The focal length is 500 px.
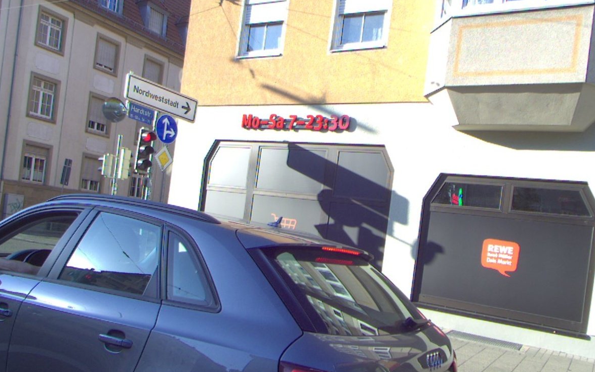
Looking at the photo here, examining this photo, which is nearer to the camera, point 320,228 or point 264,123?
point 320,228

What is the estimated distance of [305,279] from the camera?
3.13 meters

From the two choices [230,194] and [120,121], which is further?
[230,194]

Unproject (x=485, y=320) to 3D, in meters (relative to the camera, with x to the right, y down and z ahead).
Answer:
(3.31, 2.26, 8.51)

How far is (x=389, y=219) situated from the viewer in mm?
9736

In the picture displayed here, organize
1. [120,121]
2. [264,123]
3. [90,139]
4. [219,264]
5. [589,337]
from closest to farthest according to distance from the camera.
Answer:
[219,264] → [589,337] → [120,121] → [264,123] → [90,139]

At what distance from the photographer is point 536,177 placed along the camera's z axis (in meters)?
8.47

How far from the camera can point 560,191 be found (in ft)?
27.2

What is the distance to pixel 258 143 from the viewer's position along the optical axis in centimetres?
1169

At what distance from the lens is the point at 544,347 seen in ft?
26.3

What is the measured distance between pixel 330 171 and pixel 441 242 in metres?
2.74

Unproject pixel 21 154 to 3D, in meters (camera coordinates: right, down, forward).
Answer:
(-14.05, -1.50, 26.22)

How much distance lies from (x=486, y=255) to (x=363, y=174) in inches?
113

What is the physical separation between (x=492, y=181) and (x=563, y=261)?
5.81 feet

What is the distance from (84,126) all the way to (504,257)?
2609 cm

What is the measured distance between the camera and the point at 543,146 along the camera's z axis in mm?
8494

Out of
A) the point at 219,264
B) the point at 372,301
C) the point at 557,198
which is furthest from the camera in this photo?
the point at 557,198

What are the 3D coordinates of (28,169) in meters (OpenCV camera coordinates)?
(-16.61, -0.94, 31.74)

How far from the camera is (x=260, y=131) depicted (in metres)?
11.7

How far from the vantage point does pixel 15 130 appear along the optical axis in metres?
25.9

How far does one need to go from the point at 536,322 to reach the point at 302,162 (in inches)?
220

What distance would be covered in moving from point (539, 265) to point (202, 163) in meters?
7.90

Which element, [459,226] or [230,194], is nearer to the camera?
[459,226]
